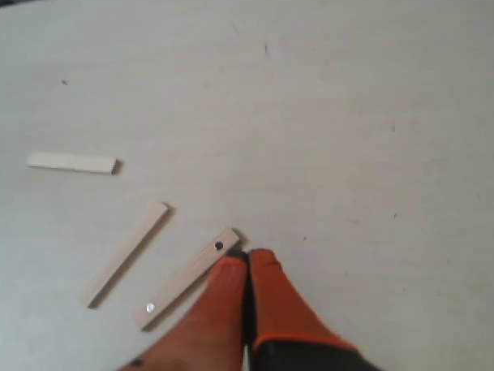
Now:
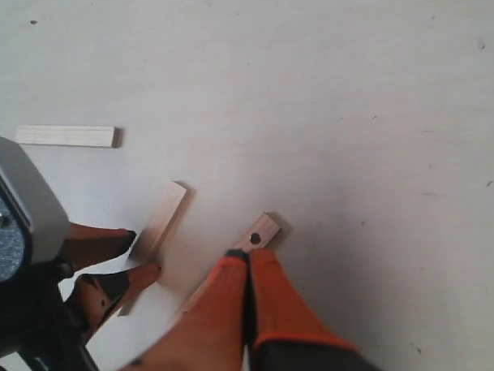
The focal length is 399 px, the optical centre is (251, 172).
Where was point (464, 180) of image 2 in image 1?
[377, 210]
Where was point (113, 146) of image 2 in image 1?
[112, 173]
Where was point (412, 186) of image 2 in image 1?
[341, 212]
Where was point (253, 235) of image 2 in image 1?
[217, 243]
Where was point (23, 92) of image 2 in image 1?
[42, 129]
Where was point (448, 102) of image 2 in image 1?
[368, 157]
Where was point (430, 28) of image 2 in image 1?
[358, 110]
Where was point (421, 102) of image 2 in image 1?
[350, 156]
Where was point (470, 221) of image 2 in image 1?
[380, 238]
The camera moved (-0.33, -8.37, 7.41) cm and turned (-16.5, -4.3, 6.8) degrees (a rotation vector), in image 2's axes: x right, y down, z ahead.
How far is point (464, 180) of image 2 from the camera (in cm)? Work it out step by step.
Same point in image 1: (377, 210)
Lens distortion: small
Without the rotation = (377, 210) rotated by (16.5, 4.3, -6.8) degrees = (411, 76)
Shift in y = 76 - 180 = -104 px
Pixels from centre = 76 - 172 = -96 px
Depth = (focal length * move down - pixels from centre * move ahead) / shift = (399 * (-8.37) - (-96) * 7.41) / (-104) = (-3339.63 - (-711.36)) / (-104) = -2628.27 / (-104) = 25.3 cm
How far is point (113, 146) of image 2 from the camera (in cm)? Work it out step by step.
Same point in image 1: (112, 173)
Lens distortion: small
Without the rotation = (112, 173) rotated by (16.5, 4.3, -6.8) degrees = (135, 72)
Shift in y = 72 - 146 = -74 px
Pixels from centre = 72 - 172 = -100 px
Depth = (focal length * move down - pixels from centre * move ahead) / shift = (399 * (-8.37) - (-100) * 7.41) / (-74) = (-3339.63 - (-741)) / (-74) = -2598.63 / (-74) = 35.1 cm
